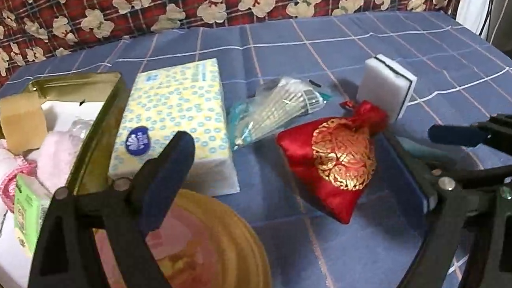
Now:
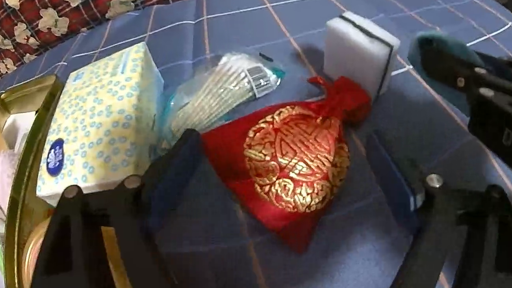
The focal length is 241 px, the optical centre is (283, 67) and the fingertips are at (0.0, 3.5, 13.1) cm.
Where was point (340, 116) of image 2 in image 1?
[368, 127]
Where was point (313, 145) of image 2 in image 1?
[356, 144]
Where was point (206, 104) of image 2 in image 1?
[271, 113]
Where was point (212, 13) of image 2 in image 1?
[257, 43]
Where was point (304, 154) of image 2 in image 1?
[351, 149]
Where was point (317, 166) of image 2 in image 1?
[359, 157]
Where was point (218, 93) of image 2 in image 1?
[281, 106]
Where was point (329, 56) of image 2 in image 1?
[363, 86]
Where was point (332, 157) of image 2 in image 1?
[368, 153]
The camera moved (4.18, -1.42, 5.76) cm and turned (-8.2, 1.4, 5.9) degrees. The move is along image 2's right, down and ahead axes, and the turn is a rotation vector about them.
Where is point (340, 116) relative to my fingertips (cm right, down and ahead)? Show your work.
Same point in image 1: (368, 127)
Lens distortion: too large to triangulate
Depth ≈ 14.7 cm
Right of the camera = (x - centre x) * depth / focal length = (340 - 283) * 14.7 / 241 = 3.5 cm
Down from the camera = (y - centre y) * depth / focal length = (116 - 67) * 14.7 / 241 = 3.0 cm
From the fingertips = (right, down, depth) - fingertips = (3.5, 3.0, 14.7) - (0.0, 3.5, 13.1) = (3.5, -0.5, 1.6) cm
Between the fingers? no
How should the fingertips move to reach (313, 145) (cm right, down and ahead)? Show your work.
Same point in image 1: (356, 144)
Lens distortion: small
With the camera's turn undone = (356, 144) rotated by (8.2, -1.4, -5.9) degrees = (353, 100)
Shift in y = 100 - 145 = -45 px
Pixels from centre = 100 - 67 = 33 px
Depth = (focal length * move down - pixels from centre * move ahead) / shift = (241 * (-1.42) - 33 * 5.76) / (-45) = (-342.22 - 190.08) / (-45) = -532.3 / (-45) = 11.8 cm
Right of the camera ≈ 1.5 cm
Down from the camera ≈ 4.0 cm
From the fingertips = (right, down, depth) - fingertips = (1.5, 4.0, 11.8) - (0.0, 3.5, 13.1) = (1.5, 0.5, -1.3) cm
Between the fingers? yes
